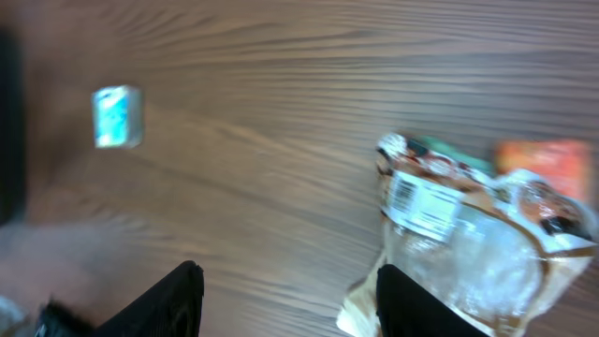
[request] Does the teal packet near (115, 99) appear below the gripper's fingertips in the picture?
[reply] No.
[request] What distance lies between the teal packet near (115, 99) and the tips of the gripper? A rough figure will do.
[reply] It measures 39 cm.
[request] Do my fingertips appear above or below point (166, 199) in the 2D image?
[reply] The fingertips appear below point (166, 199) in the 2D image.
